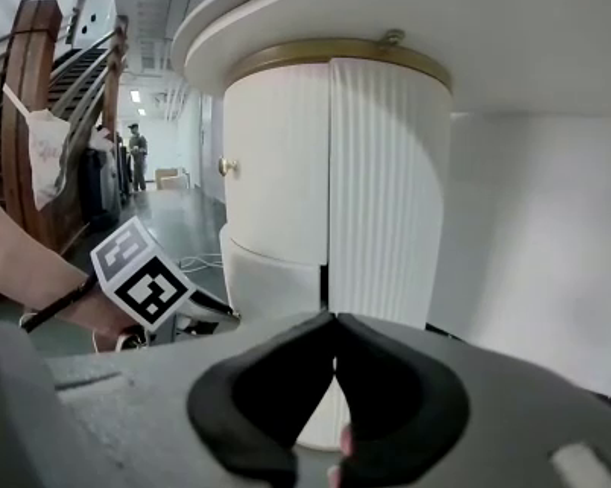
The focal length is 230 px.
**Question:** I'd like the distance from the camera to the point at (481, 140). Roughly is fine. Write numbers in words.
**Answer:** Forty-four centimetres.

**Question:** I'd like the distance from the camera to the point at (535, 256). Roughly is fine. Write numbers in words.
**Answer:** Forty centimetres.

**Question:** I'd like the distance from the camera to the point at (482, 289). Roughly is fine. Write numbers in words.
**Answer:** Fifty-four centimetres.

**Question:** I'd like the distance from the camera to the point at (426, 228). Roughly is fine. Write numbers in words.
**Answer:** Twenty-eight centimetres.

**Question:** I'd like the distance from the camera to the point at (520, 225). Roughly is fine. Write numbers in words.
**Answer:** Forty-two centimetres.

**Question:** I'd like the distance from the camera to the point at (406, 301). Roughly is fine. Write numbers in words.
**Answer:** Thirty-two centimetres.

